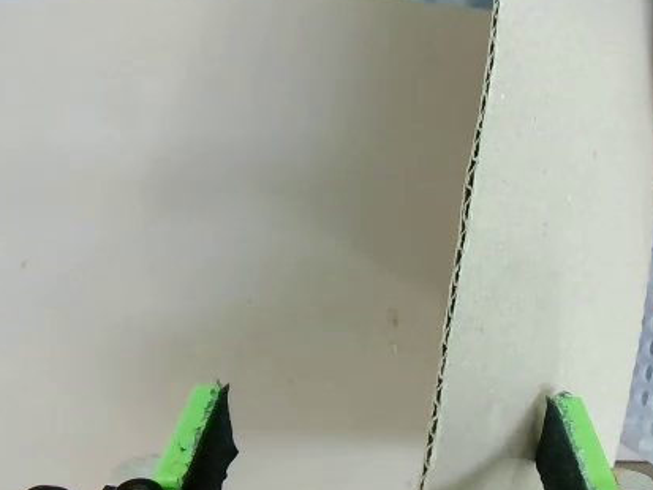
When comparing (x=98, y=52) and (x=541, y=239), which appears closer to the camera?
(x=541, y=239)

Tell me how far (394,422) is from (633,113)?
0.196 meters

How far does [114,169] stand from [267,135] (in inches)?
3.16

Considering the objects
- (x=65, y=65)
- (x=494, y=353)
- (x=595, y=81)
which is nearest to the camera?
(x=494, y=353)

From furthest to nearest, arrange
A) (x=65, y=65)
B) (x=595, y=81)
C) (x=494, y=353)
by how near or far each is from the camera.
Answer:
(x=65, y=65) → (x=595, y=81) → (x=494, y=353)

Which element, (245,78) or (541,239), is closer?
(541,239)

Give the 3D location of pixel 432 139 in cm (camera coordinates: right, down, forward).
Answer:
(5.6, -5.6, 29.6)

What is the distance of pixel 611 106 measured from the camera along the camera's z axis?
15.9cm

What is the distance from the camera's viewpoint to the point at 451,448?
0.390 feet

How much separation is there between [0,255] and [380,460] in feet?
0.753

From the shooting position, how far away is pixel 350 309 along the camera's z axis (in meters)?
0.290

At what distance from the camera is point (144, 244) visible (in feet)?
0.913

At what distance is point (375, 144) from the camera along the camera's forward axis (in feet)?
0.959

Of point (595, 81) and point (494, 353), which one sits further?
point (595, 81)

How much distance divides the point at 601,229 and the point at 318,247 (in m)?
0.157

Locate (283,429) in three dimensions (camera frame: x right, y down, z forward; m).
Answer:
(-0.022, 0.095, 0.285)

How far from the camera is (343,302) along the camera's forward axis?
0.289 m

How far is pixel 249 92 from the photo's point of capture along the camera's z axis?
285 mm

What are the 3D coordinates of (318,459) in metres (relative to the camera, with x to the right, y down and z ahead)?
(-0.005, 0.112, 0.287)

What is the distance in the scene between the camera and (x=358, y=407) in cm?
28.9

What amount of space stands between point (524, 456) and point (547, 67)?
102mm

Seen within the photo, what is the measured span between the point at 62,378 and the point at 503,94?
253 mm

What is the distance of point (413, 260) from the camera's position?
0.294m
